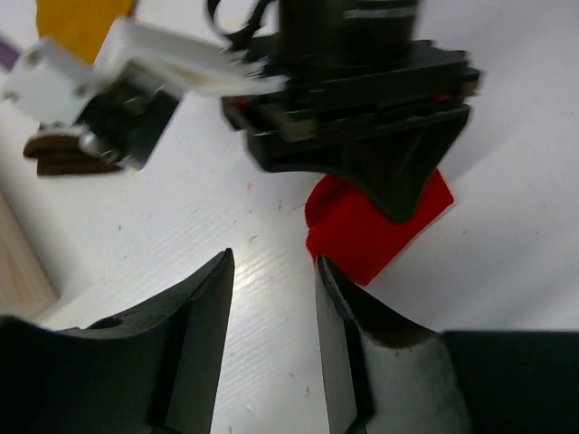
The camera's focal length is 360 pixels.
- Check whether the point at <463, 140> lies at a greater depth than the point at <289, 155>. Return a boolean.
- True
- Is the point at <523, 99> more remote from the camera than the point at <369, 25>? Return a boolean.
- True
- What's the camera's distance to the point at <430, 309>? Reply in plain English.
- Close to 22.9 cm.
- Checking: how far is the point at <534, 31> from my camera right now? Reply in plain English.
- About 24.7 cm.
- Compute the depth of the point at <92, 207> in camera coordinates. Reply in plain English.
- It's about 27.4 cm away.
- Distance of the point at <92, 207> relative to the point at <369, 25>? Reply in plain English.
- approx 24.3 cm
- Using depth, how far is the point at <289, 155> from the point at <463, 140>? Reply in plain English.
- Around 16.2 cm.
